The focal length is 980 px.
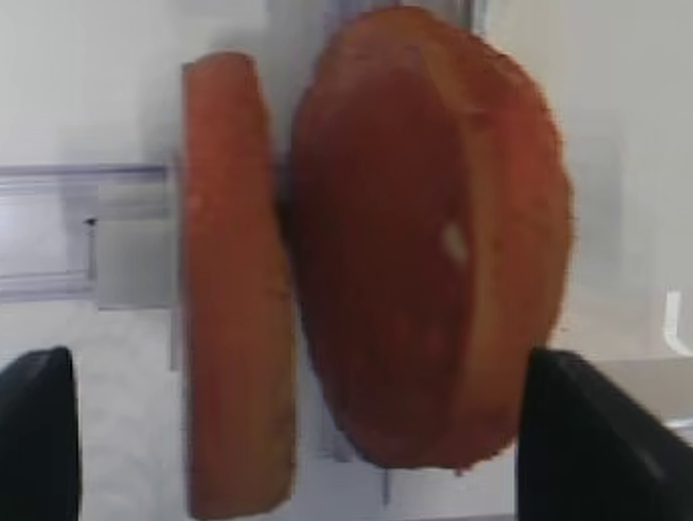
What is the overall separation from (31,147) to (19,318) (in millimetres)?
45

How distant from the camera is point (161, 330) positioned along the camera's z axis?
260 mm

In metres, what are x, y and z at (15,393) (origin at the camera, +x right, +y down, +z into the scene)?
(-0.034, 0.014, 0.102)

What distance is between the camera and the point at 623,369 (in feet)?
0.939

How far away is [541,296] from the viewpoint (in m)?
0.170

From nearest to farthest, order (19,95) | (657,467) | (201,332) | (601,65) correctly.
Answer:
(657,467) < (201,332) < (19,95) < (601,65)

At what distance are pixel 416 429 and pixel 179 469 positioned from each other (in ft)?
0.333

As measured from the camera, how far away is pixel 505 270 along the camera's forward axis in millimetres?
167

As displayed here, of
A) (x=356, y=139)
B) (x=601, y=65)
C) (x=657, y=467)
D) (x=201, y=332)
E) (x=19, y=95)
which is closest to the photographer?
(x=657, y=467)

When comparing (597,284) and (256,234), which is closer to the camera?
(256,234)

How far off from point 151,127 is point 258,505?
0.353ft

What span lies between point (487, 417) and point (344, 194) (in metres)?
0.059

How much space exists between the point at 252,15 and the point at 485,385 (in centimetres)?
11.9

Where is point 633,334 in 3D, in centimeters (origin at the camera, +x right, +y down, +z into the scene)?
(8.1, 2.0, 28.7)

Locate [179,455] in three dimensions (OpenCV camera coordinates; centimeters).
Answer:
(-4.5, 5.2, 27.1)

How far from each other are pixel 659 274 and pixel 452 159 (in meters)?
0.134

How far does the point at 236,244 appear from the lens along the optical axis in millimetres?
160

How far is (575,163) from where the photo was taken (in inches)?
10.65

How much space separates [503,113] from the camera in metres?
0.171

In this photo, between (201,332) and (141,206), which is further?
(141,206)

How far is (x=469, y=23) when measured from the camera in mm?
255

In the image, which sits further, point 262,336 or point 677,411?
point 677,411

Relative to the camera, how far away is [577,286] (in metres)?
0.280
